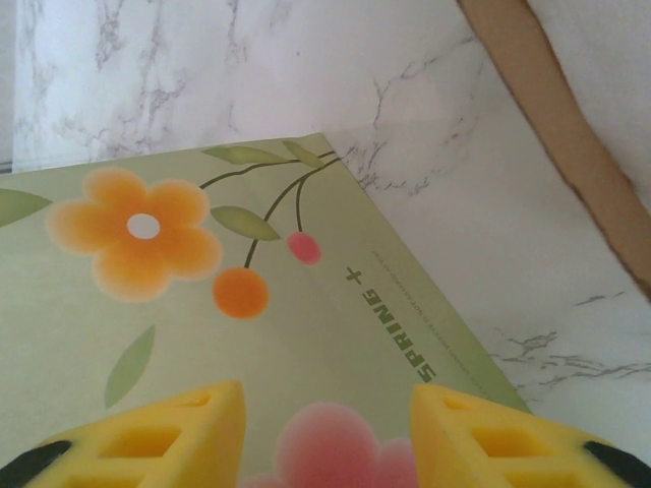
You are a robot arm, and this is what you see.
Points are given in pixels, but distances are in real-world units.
The Euclidean distance from pixel [405, 118] to pixel [93, 128] measures 355 millimeters.
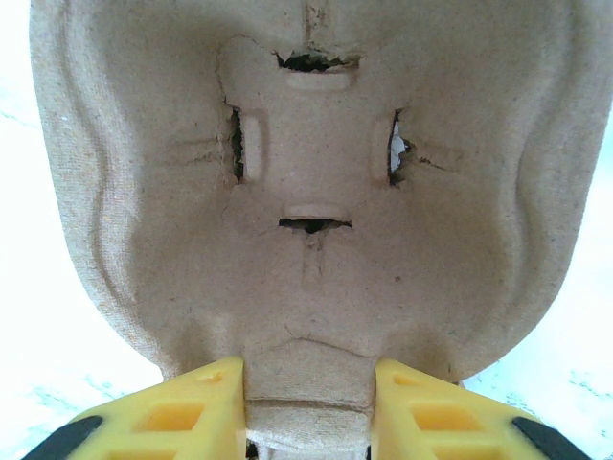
The Euclidean distance from pixel [188, 396] to pixel [310, 120] measures 81 millimeters.
